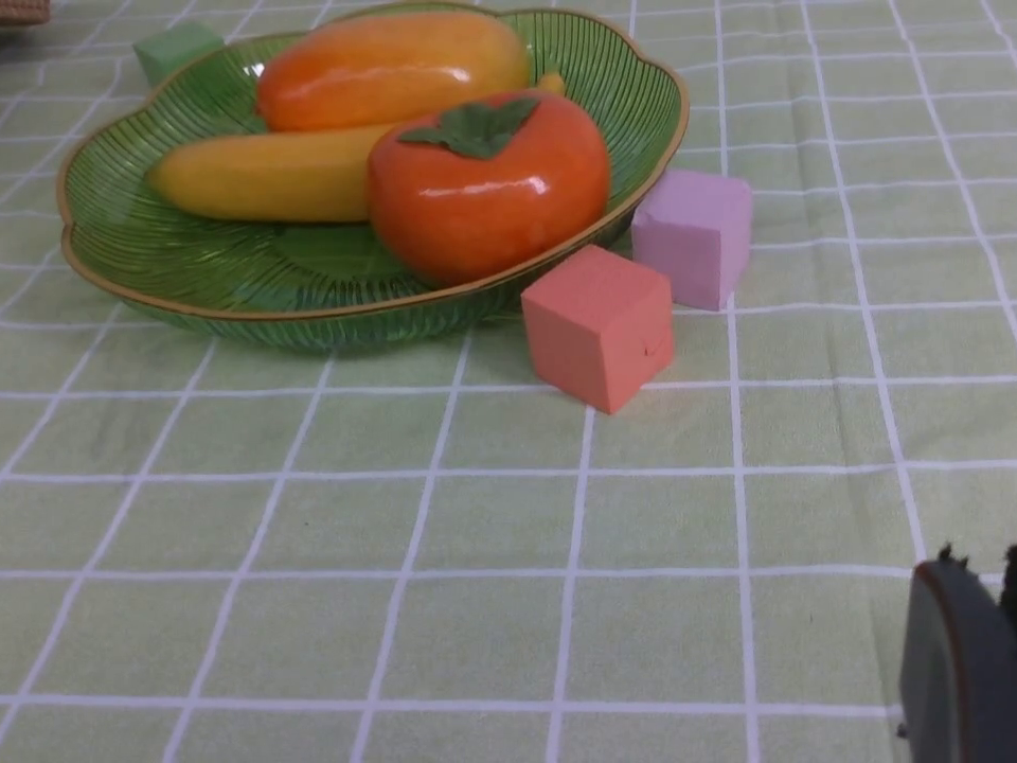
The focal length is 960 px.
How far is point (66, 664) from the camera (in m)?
0.261
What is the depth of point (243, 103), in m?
0.448
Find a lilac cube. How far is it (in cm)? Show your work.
Location: (695, 236)
Edges: (679, 302), (702, 173)
Apparent size = √((702 − 679)² + (302 − 173)²) = 131 px
Real size ≈ 4.8 cm
Depth = focal length × real size ÷ apparent size = 960 × 4.8 ÷ 131 = 35.2 cm
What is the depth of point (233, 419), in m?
0.326
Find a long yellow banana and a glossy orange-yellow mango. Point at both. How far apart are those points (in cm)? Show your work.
Long yellow banana: at (264, 175), depth ≈ 37.5 cm
Glossy orange-yellow mango: at (391, 67), depth ≈ 38.0 cm
Gap across the image ≈ 6.5 cm
Depth gap = 38.0 − 37.5 = 0.5 cm
Distance = √(gap across the image² + depth gap²) = √(6.5² + 0.5²) = 6.5 cm
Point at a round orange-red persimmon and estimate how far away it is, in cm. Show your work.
Location: (487, 192)
Edges: (375, 228), (602, 141)
Apparent size = √((602 − 375)² + (228 − 141)²) = 243 px
Real size ≈ 8.5 cm
Depth = focal length × real size ÷ apparent size = 960 × 8.5 ÷ 243 = 33.6 cm
